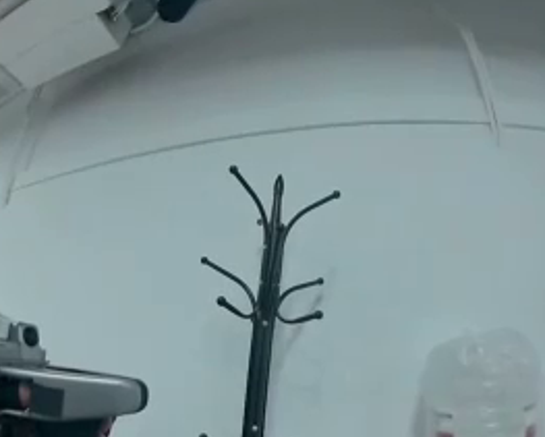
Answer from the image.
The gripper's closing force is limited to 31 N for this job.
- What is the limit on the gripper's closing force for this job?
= The closing force is limited to 31 N.
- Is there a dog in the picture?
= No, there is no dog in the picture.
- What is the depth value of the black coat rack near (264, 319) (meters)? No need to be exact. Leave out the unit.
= 0.7
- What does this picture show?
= A black coat rack with curved hooks stands against a pale wall, with a clear plastic container at the lower right and part of a grey device at the lower left.
